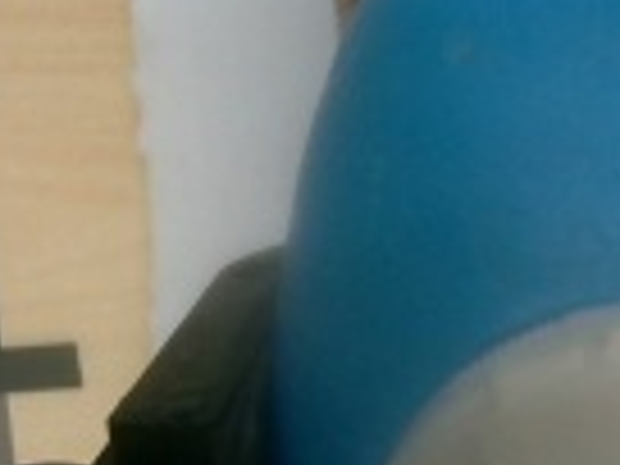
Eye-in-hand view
- Estimate the depth separation of the surface at x=47, y=93 relative to the surface at x=380, y=439.
A. 39.9 cm
B. 72.0 cm
- A. 39.9 cm
- Need depth of the surface at x=166, y=389 from the camera.
A. 13.2 cm
B. 7.7 cm
C. 4.5 cm
D. 22.6 cm
- B. 7.7 cm
- What's the distance to the surface at x=535, y=221 from the camera position?
A. 6.4 cm
B. 0.6 cm
C. 1.4 cm
D. 2.9 cm
- A. 6.4 cm
- Camera-to-surface at x=462, y=339 range?
A. 3.0 cm
B. 6.5 cm
- B. 6.5 cm
- In the actual world, the surface at x=166, y=389 is how far from the surface at x=380, y=439?
- 1.8 cm.
